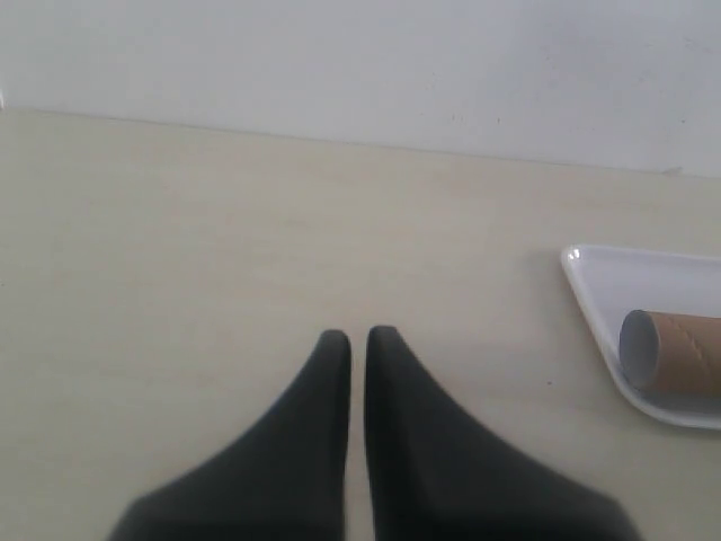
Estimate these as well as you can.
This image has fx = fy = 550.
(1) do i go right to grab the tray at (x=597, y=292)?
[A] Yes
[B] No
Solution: A
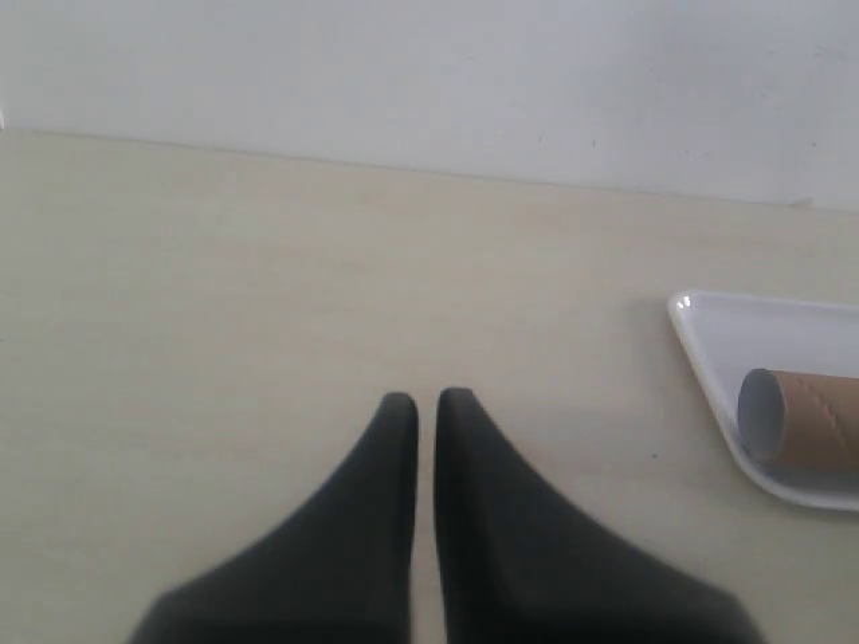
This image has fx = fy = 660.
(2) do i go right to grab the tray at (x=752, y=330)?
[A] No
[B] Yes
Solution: B
